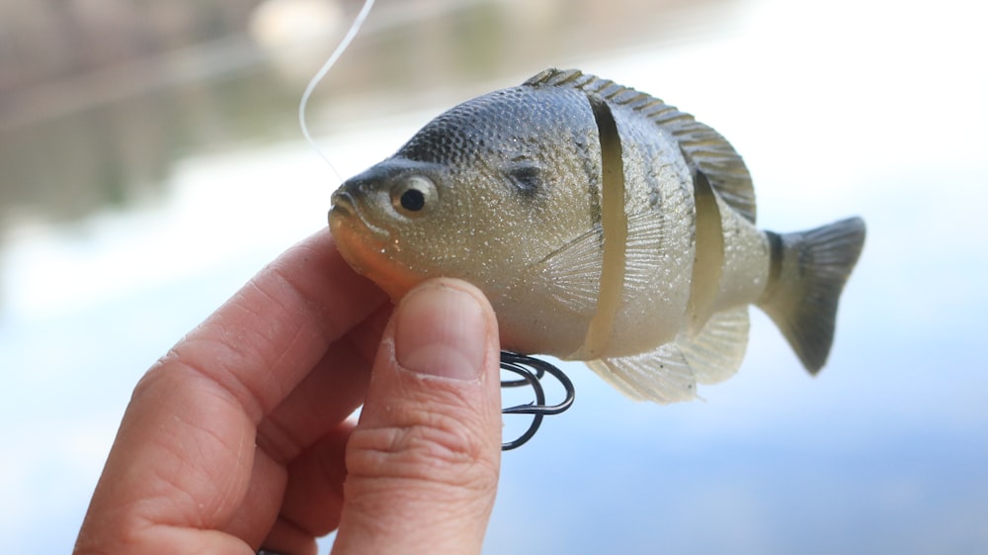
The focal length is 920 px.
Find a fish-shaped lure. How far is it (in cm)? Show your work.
Location: (598, 235)
Edges: (349, 180), (835, 299)
Apparent size = √((835 − 349)² + (299 − 180)²) = 500 px
True size ≈ 8.9 cm
Distance from the camera = focal length × true size / apparent size = 920 × 8.9 / 500 = 16.4 cm
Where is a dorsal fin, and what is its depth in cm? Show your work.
Location: (679, 128)
Edges: (546, 70), (754, 189)
Apparent size = √((754 − 546)² + (189 − 70)²) = 240 px
True size ≈ 4.7 cm
Distance from the camera = focal length × true size / apparent size = 920 × 4.7 / 240 = 18.0 cm
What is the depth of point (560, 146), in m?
0.16
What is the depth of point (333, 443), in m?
0.22
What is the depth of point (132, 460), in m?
0.16
